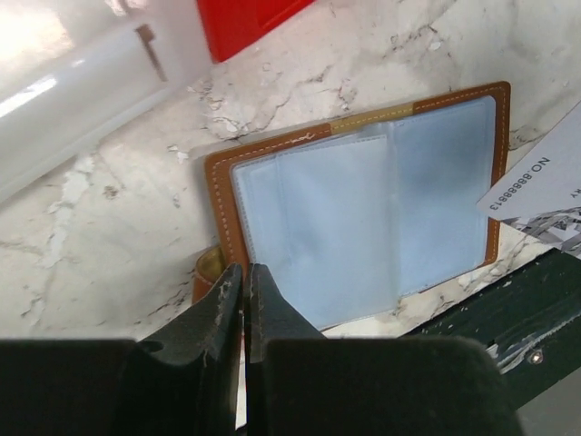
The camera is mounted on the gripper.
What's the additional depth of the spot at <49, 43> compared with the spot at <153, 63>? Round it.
2 cm
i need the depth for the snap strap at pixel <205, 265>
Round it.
17 cm
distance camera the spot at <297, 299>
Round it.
19 cm
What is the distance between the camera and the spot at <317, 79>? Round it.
17 cm
